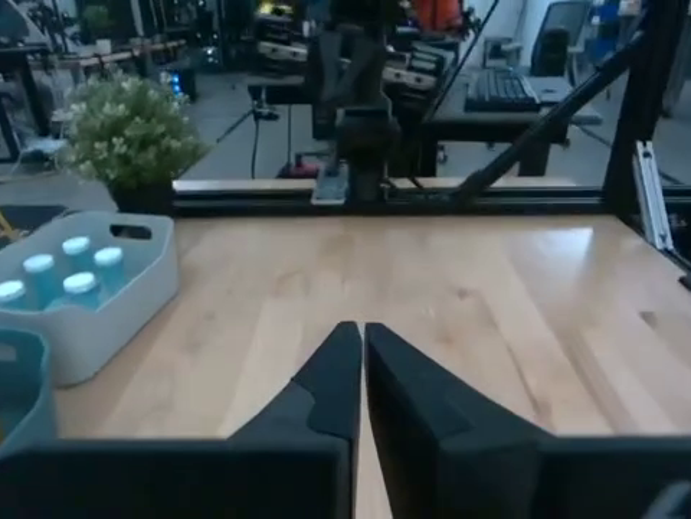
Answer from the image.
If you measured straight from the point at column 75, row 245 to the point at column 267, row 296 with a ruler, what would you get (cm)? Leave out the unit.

20.8

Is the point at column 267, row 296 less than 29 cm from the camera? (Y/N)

N

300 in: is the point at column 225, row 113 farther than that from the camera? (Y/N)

N

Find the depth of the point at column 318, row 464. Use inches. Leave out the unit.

1.4

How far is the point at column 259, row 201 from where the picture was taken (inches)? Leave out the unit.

28.5

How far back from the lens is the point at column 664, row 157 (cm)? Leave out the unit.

362.6

